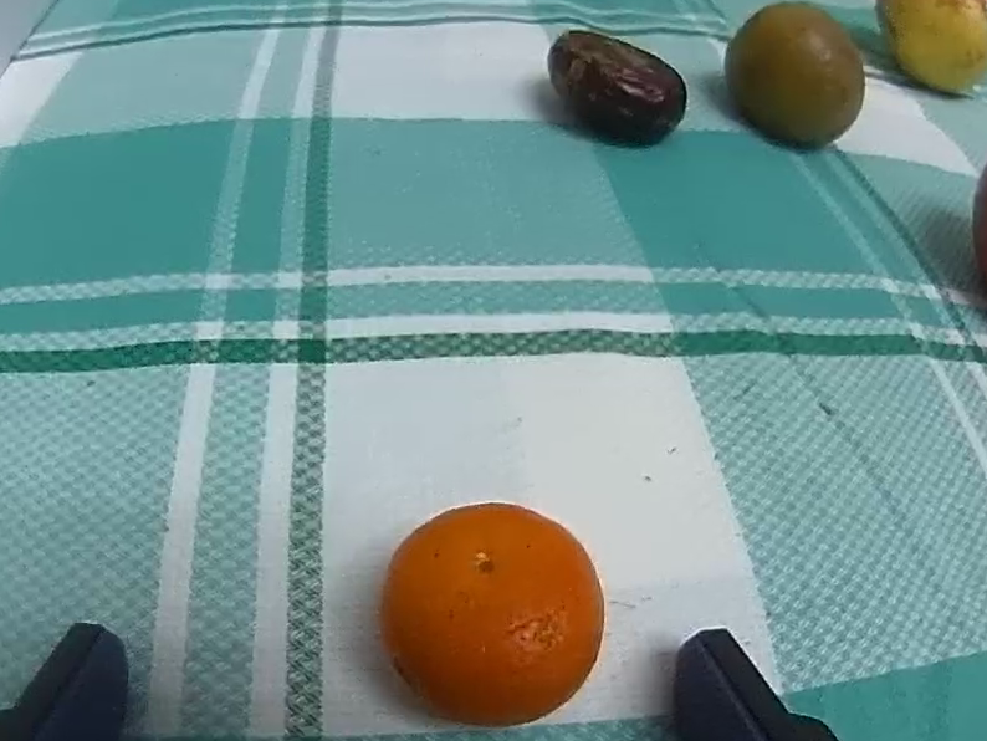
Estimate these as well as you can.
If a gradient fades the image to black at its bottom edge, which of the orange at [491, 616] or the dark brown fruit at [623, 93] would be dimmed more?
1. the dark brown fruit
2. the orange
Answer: 2
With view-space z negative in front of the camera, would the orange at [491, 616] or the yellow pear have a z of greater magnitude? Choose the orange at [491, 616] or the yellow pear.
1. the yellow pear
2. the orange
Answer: 1
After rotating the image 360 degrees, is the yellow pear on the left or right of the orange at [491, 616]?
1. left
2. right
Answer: 2
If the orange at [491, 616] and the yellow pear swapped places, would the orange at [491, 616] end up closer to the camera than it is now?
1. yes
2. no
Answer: 2
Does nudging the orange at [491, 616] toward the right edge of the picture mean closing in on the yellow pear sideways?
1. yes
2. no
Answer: 1
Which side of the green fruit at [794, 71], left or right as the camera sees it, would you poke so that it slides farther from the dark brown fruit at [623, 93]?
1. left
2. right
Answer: 1
